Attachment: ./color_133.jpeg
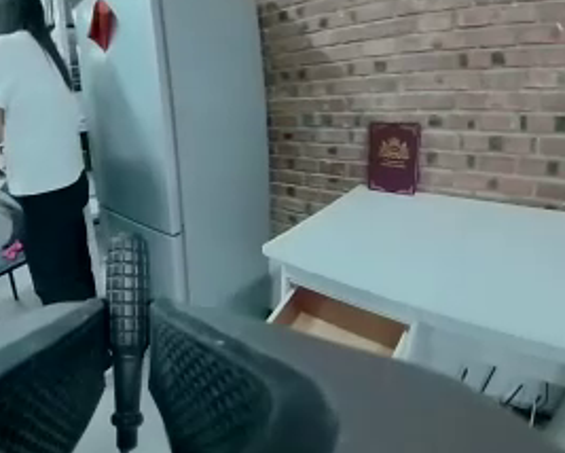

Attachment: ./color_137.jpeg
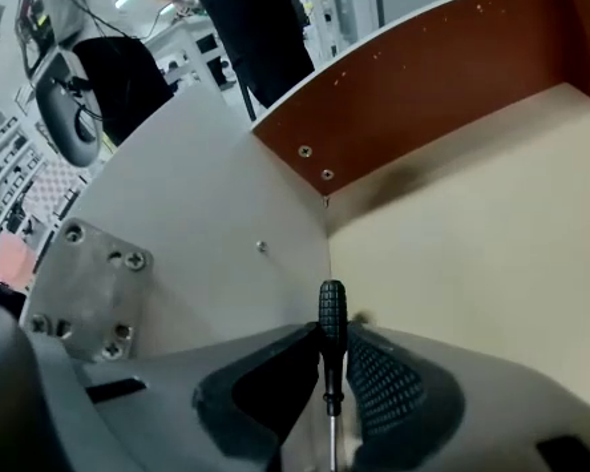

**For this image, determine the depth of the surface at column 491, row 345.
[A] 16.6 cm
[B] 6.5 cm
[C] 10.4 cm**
B

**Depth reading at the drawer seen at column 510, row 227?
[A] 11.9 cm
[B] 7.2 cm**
B

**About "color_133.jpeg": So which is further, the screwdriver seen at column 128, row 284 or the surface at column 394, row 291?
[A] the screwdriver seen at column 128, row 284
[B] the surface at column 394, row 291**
B

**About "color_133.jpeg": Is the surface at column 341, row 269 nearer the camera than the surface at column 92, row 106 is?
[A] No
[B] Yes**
B

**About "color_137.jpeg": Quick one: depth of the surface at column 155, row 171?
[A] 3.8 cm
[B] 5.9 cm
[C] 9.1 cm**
C

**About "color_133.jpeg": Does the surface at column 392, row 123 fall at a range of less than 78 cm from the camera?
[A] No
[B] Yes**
A

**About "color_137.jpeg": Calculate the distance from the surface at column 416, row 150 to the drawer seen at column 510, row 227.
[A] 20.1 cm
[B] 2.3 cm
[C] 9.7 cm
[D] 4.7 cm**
C

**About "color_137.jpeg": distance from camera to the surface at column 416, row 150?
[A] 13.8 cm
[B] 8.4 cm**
A

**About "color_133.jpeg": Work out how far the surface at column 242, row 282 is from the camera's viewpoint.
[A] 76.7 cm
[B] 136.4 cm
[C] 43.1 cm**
B

